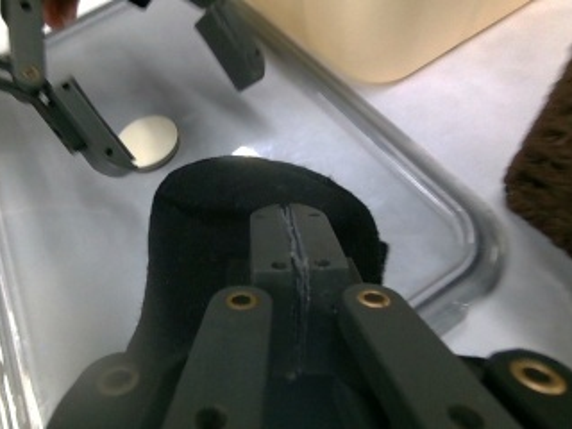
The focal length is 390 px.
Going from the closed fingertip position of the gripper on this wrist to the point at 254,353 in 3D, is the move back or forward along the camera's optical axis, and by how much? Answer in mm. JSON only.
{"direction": "back", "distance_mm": 57}

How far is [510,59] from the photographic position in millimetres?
205

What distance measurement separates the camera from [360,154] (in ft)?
0.608

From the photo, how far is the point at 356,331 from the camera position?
64 mm

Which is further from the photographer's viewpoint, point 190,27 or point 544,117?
point 190,27

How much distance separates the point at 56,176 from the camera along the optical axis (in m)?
0.201

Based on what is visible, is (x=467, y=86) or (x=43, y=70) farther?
(x=467, y=86)

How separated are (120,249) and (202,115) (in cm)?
8.6

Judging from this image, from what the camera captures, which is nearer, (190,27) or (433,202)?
(433,202)

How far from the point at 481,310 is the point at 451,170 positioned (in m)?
0.062

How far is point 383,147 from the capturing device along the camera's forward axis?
18.6 cm

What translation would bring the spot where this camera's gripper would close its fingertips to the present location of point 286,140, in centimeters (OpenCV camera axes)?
(0.1, -4.3, 8.2)

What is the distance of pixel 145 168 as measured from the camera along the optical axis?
19.3 cm

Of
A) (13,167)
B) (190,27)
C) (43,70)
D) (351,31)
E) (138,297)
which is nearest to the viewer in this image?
(43,70)

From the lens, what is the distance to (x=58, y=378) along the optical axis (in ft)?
0.479

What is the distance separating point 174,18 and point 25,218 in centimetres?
16.7

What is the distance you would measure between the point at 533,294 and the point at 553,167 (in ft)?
0.148

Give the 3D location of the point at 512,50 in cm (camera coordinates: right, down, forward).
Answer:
(11.5, -8.4, 20.8)

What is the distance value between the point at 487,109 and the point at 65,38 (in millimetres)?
280

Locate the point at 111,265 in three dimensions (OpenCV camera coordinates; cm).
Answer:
(-7.9, 2.3, 16.9)

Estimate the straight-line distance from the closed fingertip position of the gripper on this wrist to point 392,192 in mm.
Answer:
78

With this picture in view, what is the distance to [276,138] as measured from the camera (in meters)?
0.196

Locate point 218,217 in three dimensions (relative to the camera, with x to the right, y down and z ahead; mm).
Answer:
(-17, 1, 98)

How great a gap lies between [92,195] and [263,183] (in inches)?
5.17

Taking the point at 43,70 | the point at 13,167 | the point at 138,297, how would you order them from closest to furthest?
the point at 43,70, the point at 138,297, the point at 13,167

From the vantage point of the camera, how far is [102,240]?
177mm

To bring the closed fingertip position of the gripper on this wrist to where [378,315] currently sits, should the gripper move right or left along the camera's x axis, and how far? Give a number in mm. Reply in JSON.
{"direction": "right", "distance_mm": 17}
